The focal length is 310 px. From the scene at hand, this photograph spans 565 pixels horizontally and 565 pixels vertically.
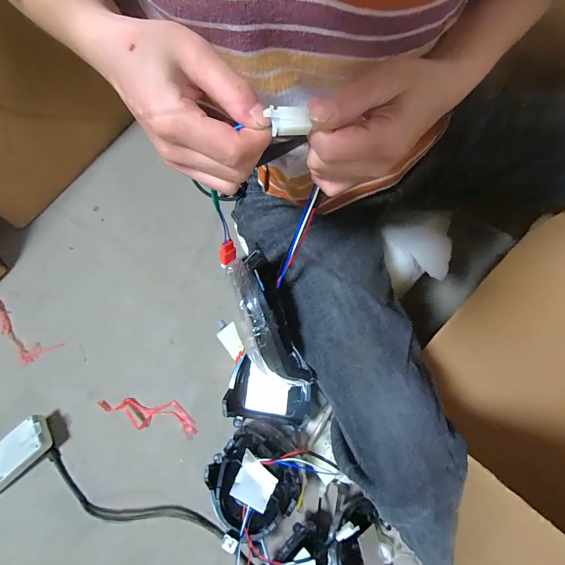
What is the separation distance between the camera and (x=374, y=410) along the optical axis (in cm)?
27.8

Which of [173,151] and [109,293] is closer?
[173,151]

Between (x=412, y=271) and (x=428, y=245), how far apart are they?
0.149 feet

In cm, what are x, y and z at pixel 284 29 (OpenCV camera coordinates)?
(0.1, -15.2, 17.7)

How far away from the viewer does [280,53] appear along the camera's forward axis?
0.194m

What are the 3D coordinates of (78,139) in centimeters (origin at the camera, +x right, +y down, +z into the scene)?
(-68.6, -48.0, 100.2)

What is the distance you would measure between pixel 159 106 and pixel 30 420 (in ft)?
2.548

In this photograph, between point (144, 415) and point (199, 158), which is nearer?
point (199, 158)

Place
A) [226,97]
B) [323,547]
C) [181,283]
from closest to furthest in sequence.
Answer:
[226,97]
[323,547]
[181,283]

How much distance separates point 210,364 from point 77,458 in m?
0.320

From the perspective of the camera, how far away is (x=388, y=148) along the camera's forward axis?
167mm

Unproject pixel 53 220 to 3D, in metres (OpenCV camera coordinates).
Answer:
(-0.720, -0.194, 0.949)

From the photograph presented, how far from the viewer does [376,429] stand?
27.4cm

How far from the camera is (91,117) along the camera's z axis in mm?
1021

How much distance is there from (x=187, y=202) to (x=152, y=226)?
0.423 ft

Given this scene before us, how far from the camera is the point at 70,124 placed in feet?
3.141

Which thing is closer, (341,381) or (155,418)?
(341,381)

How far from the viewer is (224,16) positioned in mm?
167

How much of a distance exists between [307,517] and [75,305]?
757 millimetres

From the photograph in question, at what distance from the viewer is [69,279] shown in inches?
34.09

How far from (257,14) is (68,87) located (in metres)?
1.107

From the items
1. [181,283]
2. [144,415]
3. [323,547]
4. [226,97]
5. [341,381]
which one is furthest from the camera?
[181,283]

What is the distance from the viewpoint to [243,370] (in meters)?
0.516
